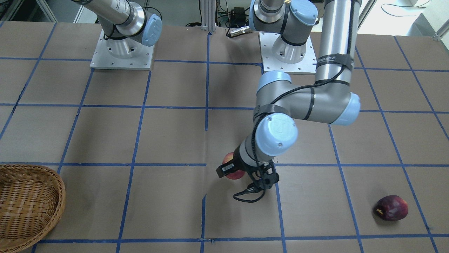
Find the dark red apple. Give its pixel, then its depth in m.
(390, 207), 0.743 m
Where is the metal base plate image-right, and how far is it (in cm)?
(308, 64), 109.4 cm
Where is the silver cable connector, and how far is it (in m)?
(236, 32), 1.170 m
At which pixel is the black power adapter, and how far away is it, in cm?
(236, 15), 224.1 cm
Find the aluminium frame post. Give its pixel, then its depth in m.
(208, 7), 1.089 m
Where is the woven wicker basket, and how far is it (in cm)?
(32, 198), 75.1 cm
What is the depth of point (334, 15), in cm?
53.6
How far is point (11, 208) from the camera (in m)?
0.73
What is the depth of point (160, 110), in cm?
95.6
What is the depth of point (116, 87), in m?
1.00
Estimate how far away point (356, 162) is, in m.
0.88
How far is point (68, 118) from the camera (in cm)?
91.7
